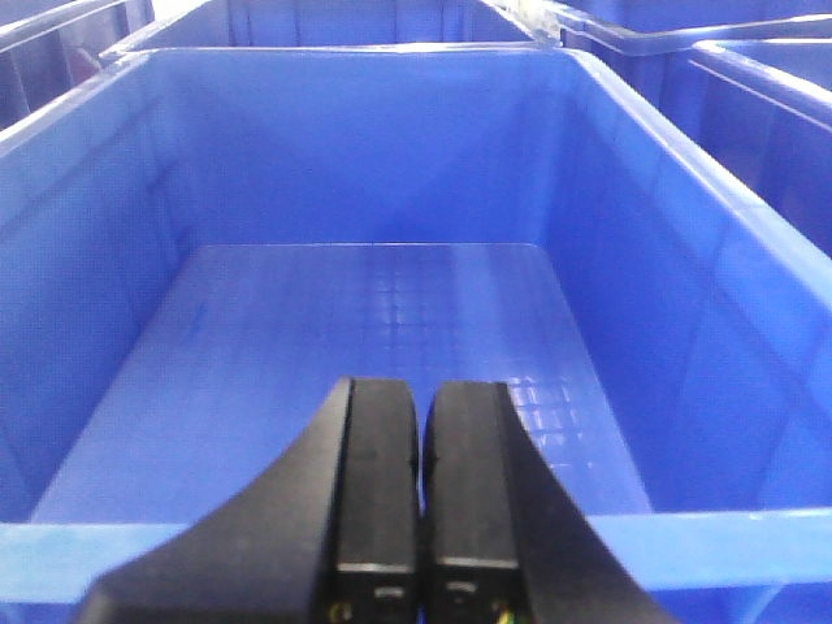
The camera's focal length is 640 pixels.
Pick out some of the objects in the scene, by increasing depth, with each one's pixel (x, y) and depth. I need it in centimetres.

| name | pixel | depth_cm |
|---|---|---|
| blue plastic bin | [762, 109] | 42.6 |
| blue plastic bin | [195, 246] | 52.5 |
| blue plastic bin | [43, 55] | 69.0 |

